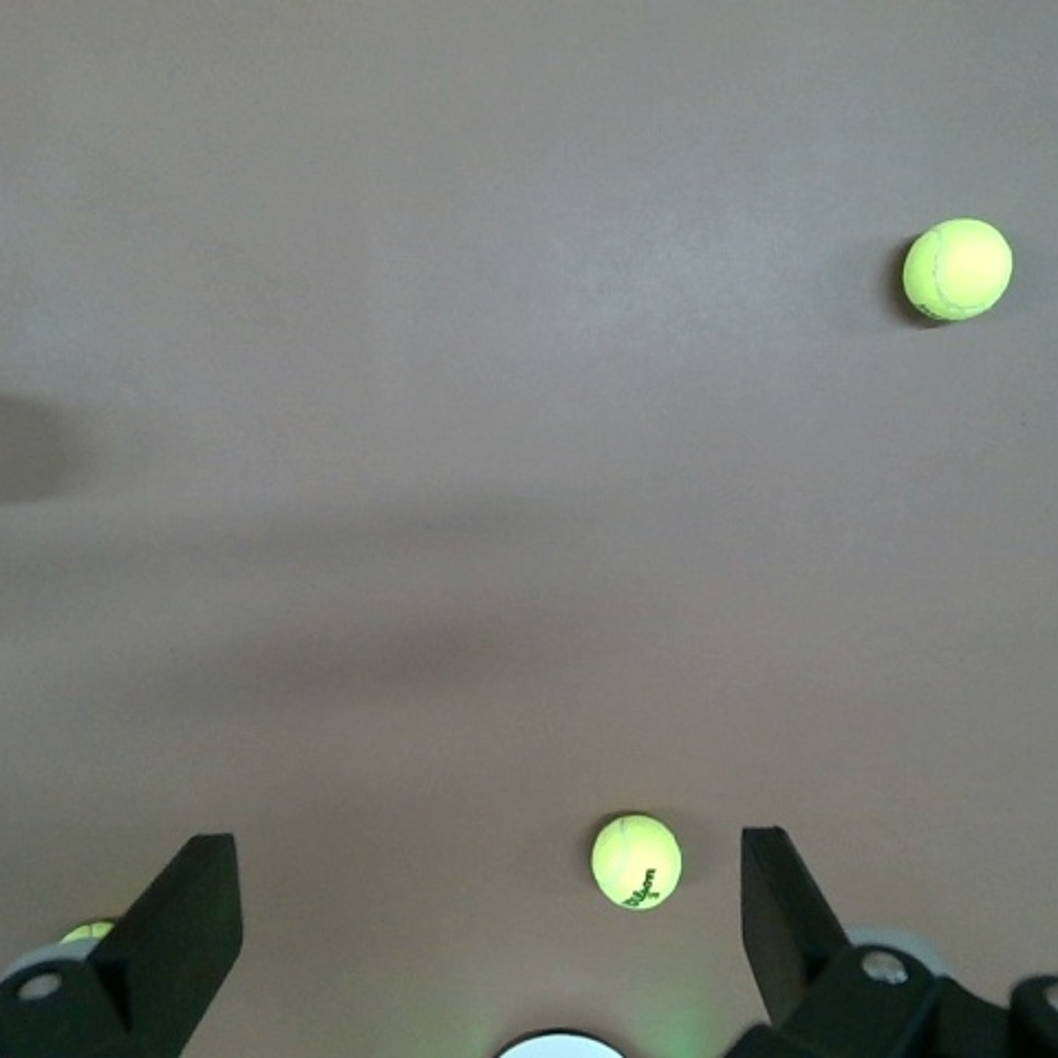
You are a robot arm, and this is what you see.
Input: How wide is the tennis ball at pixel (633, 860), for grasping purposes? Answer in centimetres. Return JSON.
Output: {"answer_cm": 7.1}
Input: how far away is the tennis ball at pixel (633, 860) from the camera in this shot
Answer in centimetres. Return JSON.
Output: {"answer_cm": 64.2}
